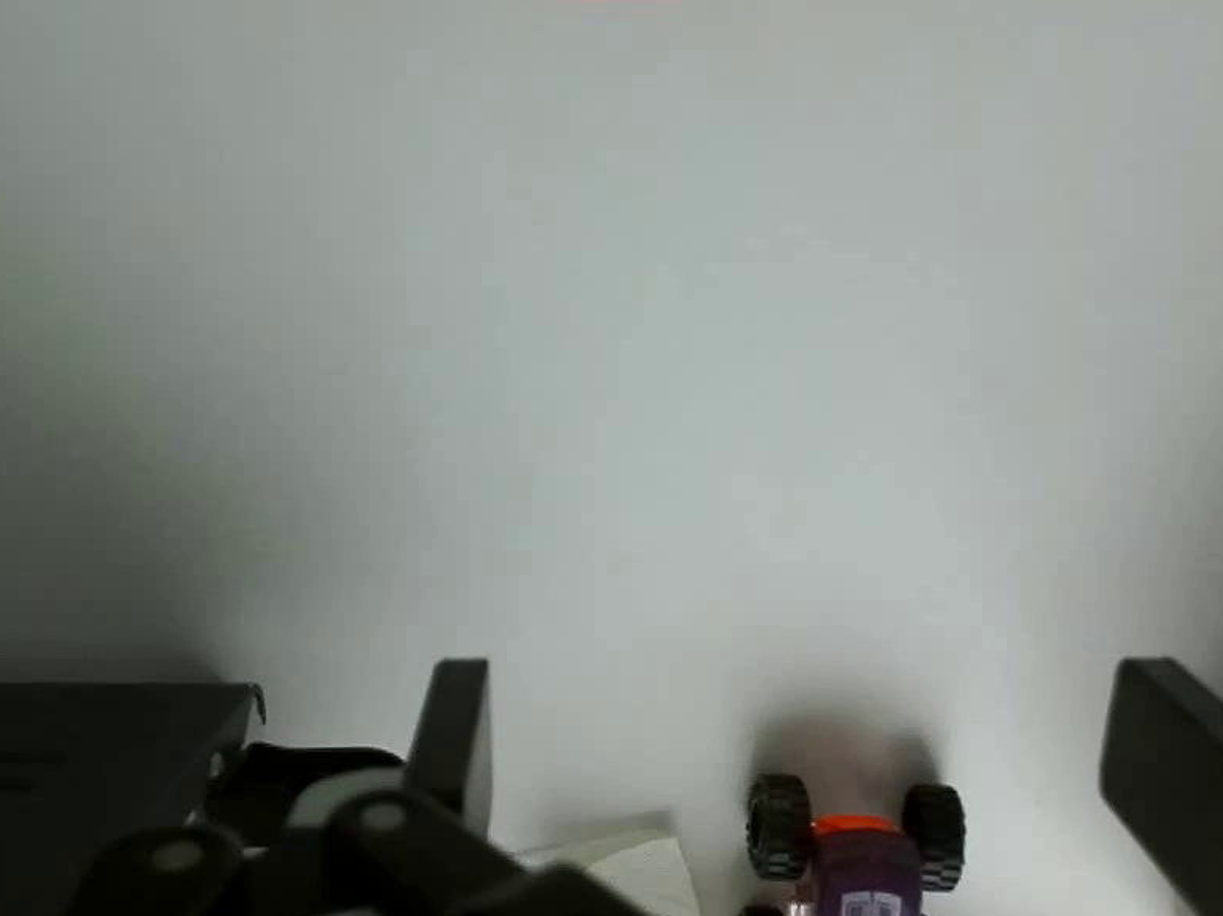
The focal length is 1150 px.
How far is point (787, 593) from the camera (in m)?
0.292
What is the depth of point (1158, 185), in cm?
25.3
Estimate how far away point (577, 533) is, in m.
0.289
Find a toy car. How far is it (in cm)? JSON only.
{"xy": [856, 862], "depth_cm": 27.7}
